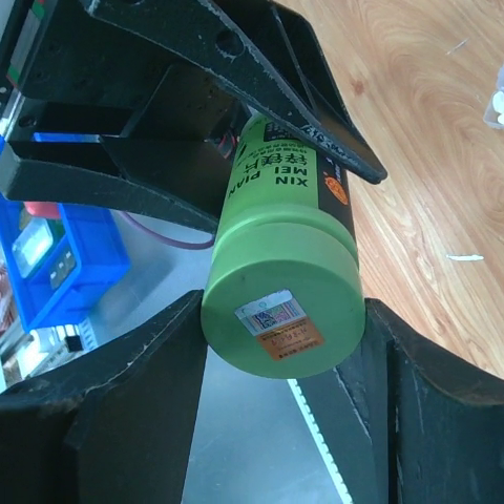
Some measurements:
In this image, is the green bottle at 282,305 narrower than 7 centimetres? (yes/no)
yes
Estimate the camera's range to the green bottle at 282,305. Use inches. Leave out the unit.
5.0
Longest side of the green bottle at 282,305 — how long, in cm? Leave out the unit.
8.1
